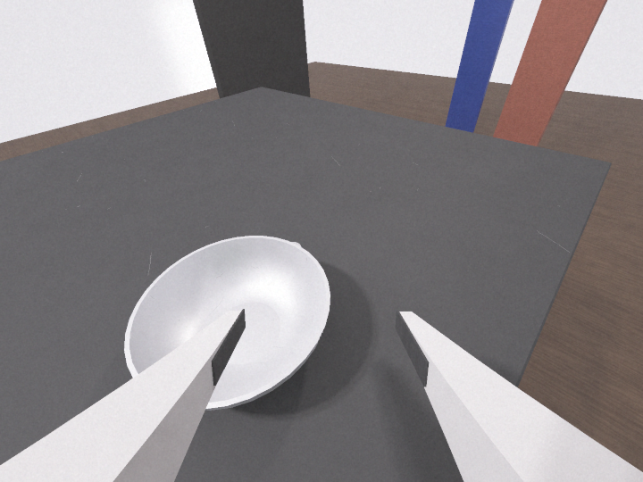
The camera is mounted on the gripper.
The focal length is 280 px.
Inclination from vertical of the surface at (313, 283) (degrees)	26
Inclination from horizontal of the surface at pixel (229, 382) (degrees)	34
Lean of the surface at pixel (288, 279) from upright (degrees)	44
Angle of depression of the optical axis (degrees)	42
